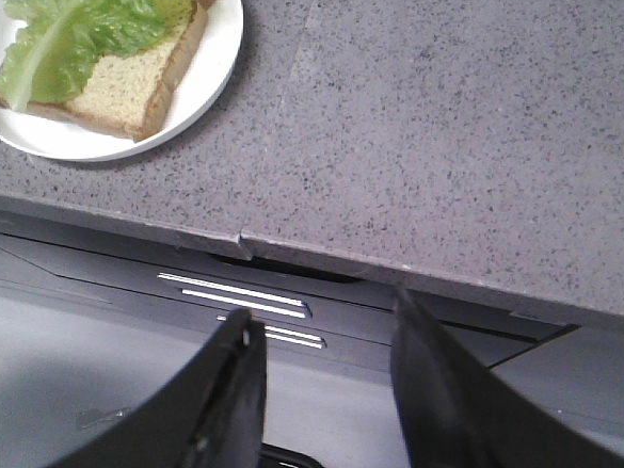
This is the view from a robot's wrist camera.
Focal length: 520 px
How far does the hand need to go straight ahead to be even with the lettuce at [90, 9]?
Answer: Approximately 0.252 m.
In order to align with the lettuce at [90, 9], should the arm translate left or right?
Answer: Hmm, left.
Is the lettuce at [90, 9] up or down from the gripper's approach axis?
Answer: Move up.
